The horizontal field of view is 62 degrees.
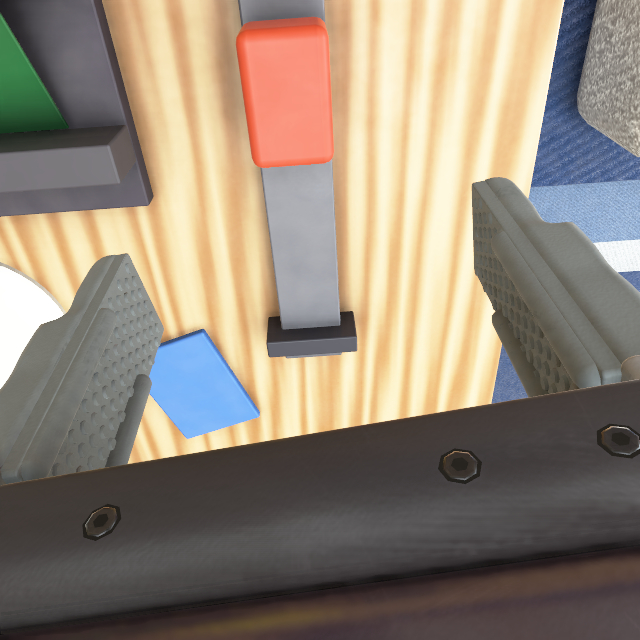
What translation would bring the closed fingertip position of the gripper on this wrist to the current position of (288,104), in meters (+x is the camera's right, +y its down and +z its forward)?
(-0.017, -0.128, 0.205)

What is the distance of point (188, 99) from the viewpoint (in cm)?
42.9

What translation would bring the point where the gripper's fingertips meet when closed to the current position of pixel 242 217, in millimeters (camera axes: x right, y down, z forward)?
(-67, -78, 339)

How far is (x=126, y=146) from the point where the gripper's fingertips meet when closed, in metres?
0.322

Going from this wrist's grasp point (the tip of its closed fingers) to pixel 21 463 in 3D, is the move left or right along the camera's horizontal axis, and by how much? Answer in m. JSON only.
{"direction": "left", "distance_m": 0.047}

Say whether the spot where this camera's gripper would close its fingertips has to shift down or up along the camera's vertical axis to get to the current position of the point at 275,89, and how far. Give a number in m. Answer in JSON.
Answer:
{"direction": "up", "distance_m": 0.135}

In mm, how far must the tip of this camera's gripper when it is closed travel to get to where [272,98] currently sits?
242

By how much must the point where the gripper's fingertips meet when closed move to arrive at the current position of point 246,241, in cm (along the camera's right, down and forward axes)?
(-6.6, -5.8, 35.4)

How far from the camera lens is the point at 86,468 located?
109mm

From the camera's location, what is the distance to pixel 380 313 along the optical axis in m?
0.562

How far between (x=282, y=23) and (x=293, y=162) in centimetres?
8.8

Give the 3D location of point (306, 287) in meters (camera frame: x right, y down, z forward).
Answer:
(-0.013, -0.031, 0.510)

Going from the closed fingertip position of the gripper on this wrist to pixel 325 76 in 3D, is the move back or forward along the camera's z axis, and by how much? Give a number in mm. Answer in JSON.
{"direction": "forward", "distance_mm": 196}

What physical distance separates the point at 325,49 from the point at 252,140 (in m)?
0.077

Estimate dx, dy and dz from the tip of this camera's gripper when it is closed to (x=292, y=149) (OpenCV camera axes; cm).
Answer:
(-1.5, -10.3, 22.3)

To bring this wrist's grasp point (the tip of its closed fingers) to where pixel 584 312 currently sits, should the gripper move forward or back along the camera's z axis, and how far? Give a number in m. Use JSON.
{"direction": "back", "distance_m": 0.061}

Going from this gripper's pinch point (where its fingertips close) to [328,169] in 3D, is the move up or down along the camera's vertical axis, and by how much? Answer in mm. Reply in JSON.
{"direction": "up", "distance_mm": 108}

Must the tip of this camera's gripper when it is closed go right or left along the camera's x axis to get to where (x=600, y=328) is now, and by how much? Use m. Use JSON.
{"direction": "right", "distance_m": 0.050}

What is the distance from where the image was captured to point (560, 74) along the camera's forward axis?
1.146 meters

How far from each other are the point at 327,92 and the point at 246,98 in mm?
54
